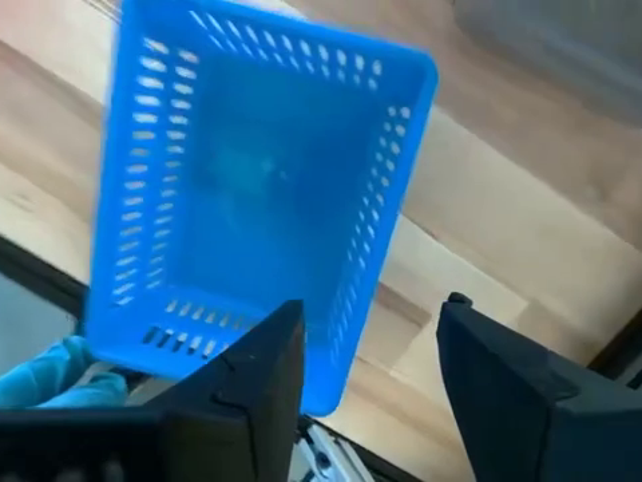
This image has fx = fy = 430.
The spot at pixel (x=162, y=181) further away than the spot at pixel (x=399, y=421)? no
How far does the spot at pixel (x=633, y=210) lie from the point of view of this shot? Measure in centimetres. about 22.2 centimetres
Find the depth of the spot at pixel (x=163, y=98). Measure in centimetres. about 19.5 centimetres
How far do you reckon the spot at pixel (x=413, y=35) is from the spot at pixel (x=367, y=110)? Measure in centimetres. about 4.0 centimetres
In this image, is the spot at pixel (x=367, y=110) over 50 centimetres away from the camera? no
